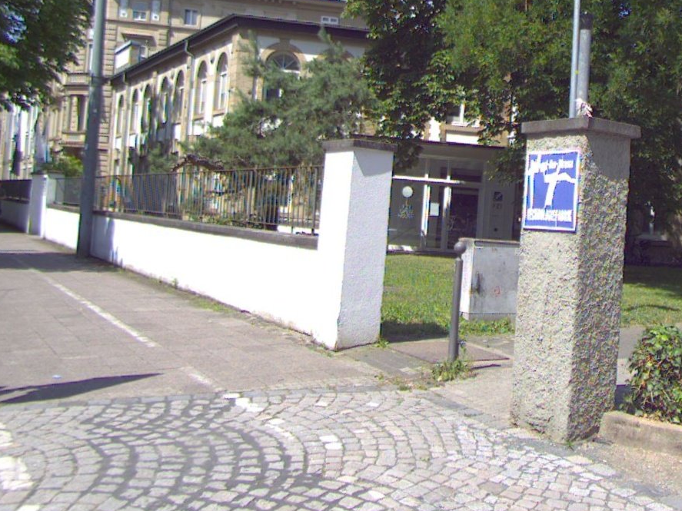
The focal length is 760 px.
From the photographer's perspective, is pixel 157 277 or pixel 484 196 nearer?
pixel 157 277

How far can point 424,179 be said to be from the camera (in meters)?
26.5

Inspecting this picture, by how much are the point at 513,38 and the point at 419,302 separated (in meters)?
6.22

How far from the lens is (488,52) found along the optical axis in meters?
14.3

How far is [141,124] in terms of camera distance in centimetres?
3957

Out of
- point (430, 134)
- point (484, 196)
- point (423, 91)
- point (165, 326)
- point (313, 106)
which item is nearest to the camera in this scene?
point (165, 326)

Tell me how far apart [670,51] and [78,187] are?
1250 cm

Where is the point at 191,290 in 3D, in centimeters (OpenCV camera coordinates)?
(-201, 45, 1100)

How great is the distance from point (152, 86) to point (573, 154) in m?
35.5

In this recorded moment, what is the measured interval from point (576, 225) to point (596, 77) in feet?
37.6

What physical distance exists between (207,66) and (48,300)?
73.1 ft

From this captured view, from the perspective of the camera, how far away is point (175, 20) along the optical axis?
54591 millimetres

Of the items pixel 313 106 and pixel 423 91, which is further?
pixel 423 91

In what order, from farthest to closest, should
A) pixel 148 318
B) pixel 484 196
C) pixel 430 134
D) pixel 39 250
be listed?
pixel 430 134
pixel 484 196
pixel 39 250
pixel 148 318

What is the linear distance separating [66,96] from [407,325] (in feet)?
171

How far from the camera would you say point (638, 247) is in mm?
26763

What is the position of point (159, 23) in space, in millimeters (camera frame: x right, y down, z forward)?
(-12405, -15610, 54556)

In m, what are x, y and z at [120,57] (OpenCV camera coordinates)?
(-12.00, -10.61, 43.82)

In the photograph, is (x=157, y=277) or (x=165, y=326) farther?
(x=157, y=277)

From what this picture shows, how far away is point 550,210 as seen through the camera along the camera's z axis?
4.63m

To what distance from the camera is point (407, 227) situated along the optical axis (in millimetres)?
28409

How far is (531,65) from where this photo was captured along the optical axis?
13.7 metres

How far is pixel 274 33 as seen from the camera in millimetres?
28039
